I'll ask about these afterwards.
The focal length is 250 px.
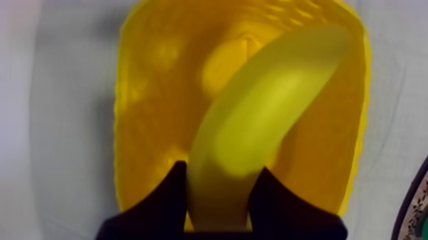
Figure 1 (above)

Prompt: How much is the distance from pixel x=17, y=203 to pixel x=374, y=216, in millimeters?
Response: 598 mm

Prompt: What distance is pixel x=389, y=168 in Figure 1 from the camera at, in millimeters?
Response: 263 mm

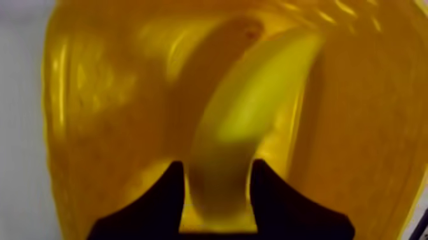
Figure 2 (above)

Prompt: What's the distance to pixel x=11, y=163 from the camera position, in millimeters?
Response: 221 mm

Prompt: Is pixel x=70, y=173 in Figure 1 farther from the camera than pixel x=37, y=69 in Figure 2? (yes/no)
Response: yes

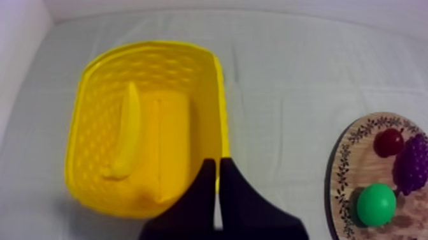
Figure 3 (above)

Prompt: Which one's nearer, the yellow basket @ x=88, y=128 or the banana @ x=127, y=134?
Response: the yellow basket

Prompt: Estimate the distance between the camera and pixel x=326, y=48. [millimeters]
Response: 496 mm

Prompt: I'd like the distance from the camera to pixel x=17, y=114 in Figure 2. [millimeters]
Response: 210 mm

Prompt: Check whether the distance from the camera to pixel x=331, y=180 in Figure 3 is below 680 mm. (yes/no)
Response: yes

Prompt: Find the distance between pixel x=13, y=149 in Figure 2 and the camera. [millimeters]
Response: 218 mm

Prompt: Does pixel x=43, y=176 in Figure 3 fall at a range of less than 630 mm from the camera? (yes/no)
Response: yes

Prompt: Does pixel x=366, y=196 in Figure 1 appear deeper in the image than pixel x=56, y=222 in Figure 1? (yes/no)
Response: no

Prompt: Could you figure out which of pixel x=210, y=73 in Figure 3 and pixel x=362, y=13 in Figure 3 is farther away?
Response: pixel x=362, y=13 in Figure 3

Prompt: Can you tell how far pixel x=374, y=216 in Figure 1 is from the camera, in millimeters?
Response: 272 mm

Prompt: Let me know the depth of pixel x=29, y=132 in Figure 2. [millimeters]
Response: 213 mm

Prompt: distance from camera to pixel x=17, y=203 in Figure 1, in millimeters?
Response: 336 mm

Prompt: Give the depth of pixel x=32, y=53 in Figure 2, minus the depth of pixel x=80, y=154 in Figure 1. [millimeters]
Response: -120 mm

